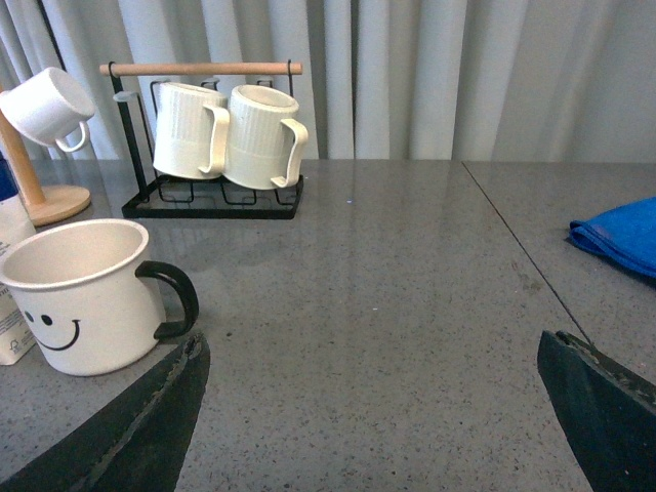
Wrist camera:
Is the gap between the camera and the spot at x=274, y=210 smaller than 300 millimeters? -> no
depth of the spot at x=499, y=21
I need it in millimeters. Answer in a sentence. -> Along the camera's viewing axis, the spot at x=499, y=21 is 616 millimeters out.
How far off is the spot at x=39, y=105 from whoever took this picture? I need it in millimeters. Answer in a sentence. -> The depth of the spot at x=39, y=105 is 456 millimeters.
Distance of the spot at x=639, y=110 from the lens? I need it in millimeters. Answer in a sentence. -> The range from the camera to the spot at x=639, y=110 is 679 millimeters.
